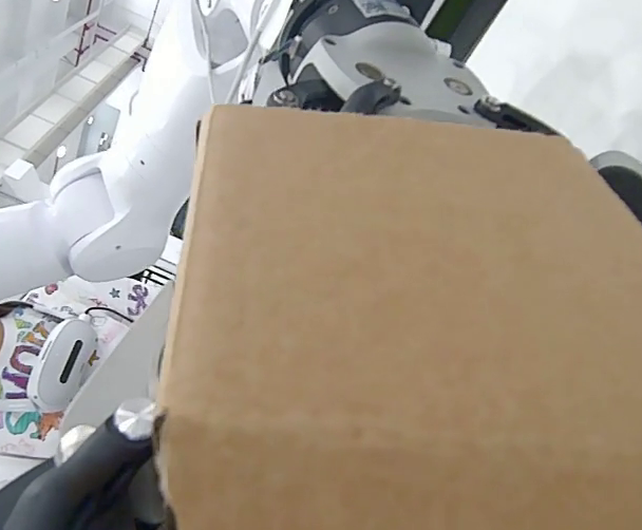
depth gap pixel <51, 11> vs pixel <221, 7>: 4.62 meters
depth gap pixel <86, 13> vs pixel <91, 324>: 4.56 meters
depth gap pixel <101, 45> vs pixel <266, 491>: 5.39 meters
